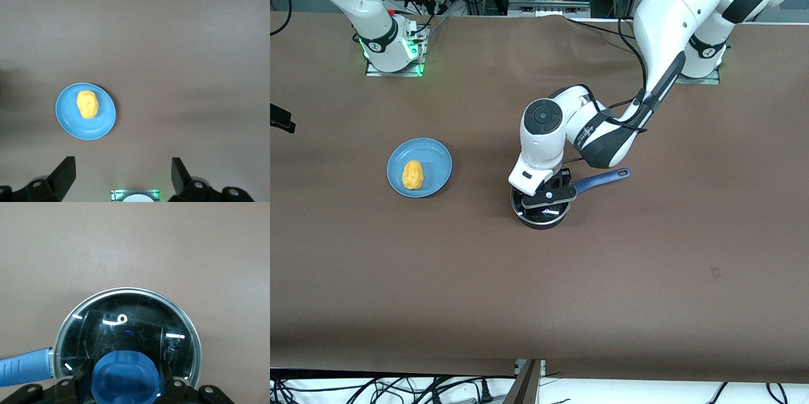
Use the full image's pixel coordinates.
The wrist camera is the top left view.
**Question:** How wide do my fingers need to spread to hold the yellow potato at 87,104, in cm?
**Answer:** About 6.0cm across.

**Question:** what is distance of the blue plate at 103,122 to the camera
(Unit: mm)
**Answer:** The blue plate at 103,122 sits about 559mm away.

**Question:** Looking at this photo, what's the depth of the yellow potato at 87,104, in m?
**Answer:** Approximately 0.493m.

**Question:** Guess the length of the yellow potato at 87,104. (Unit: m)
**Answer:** My estimate is 0.087m.

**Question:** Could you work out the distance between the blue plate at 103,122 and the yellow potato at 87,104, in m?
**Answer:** Looks like 0.096m.

